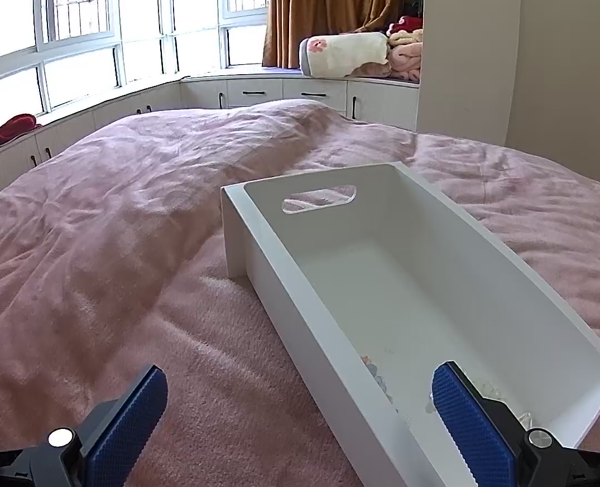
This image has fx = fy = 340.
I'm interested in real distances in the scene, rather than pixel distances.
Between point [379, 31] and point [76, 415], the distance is 2.135 meters.
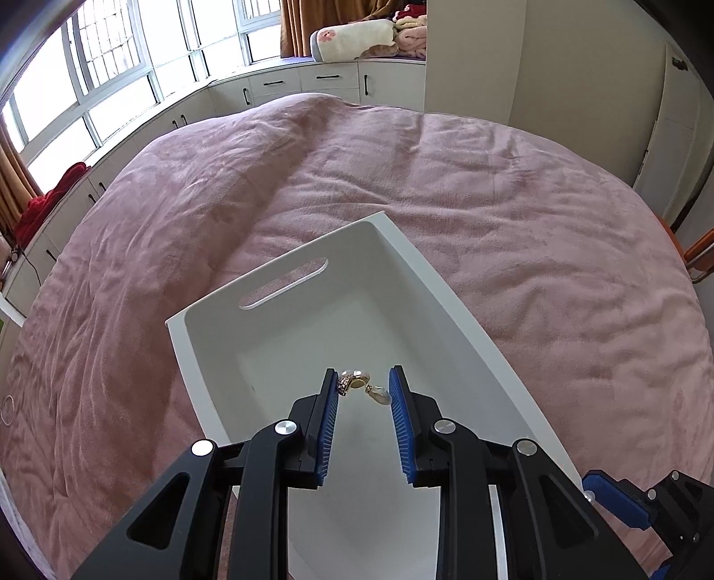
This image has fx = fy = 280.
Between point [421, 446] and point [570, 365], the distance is 0.277 meters.
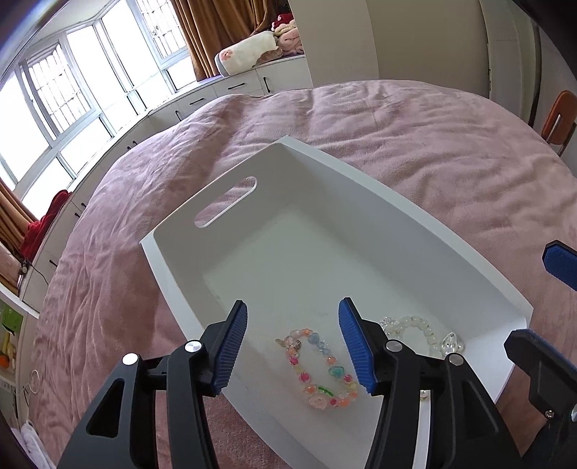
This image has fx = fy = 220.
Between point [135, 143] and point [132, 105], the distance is 1.139 meters.
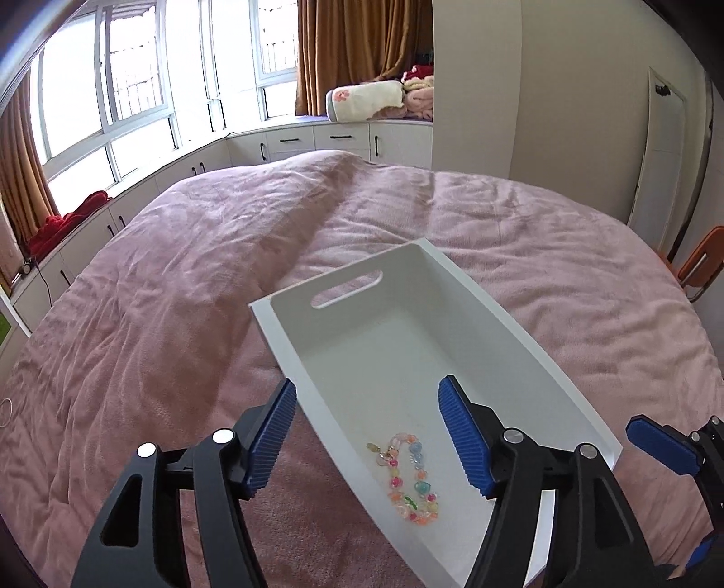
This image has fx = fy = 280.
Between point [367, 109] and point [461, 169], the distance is 0.656 meters.
